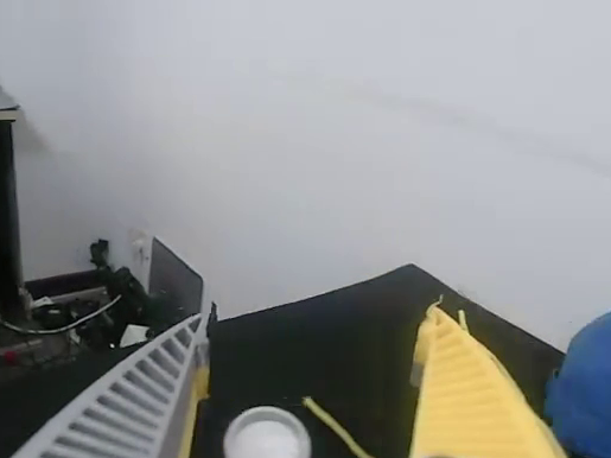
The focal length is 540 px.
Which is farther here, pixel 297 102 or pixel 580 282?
pixel 297 102

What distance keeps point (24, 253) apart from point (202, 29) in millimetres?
1156

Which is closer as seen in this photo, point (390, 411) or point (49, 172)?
point (390, 411)

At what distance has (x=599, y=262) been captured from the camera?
0.637 m

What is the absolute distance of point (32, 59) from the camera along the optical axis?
158.6 cm

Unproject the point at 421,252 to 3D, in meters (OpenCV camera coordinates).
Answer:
(0.174, 0.035, 0.823)

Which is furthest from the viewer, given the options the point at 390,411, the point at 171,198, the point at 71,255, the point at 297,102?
the point at 71,255

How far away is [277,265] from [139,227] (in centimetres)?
60.6

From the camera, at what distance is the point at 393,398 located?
576 millimetres

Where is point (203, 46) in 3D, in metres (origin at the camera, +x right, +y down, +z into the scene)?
(-0.215, -0.383, 1.121)

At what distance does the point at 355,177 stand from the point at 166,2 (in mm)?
640

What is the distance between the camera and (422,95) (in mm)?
766

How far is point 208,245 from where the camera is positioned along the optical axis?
1280mm

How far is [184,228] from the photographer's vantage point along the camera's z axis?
1.350 metres

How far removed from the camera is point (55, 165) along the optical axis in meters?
1.689

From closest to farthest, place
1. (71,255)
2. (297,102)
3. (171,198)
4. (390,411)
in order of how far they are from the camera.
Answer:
(390,411) < (297,102) < (171,198) < (71,255)

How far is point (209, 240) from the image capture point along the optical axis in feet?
4.170

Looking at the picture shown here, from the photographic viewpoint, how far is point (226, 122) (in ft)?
3.670

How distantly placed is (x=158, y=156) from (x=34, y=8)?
65.5 cm

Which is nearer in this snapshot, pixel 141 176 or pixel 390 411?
pixel 390 411

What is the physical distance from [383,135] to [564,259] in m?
0.308

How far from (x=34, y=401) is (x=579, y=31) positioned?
672mm

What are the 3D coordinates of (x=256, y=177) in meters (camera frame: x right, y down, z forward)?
(-0.098, -0.104, 1.082)
